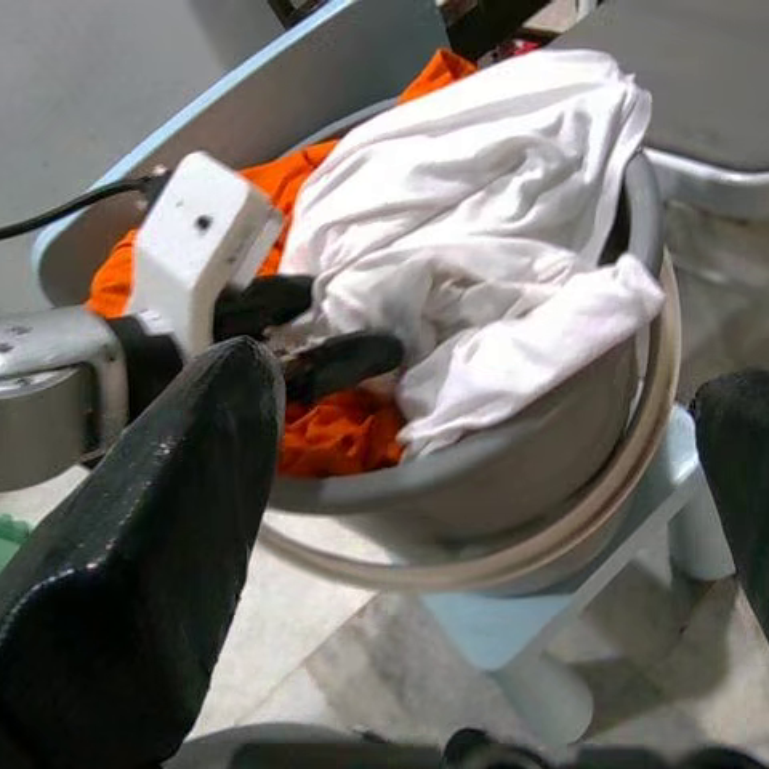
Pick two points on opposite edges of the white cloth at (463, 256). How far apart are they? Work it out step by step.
True size ~ 19.6 cm
Edge pixels: (302, 329), (619, 187)
Size in pixels = sqrt((619 - 302)**2 + (329 - 187)**2) = 347 px
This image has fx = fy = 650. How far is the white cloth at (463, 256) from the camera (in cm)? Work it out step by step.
Distance = focal length * true size / size in pixels = 650 * 19.6 / 347 = 36.7 cm
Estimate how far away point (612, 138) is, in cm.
36.1
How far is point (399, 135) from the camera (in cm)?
39.6
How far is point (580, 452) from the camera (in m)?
0.348
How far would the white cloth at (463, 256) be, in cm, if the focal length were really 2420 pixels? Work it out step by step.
Distance = focal length * true size / size in pixels = 2420 * 19.6 / 347 = 136.7 cm
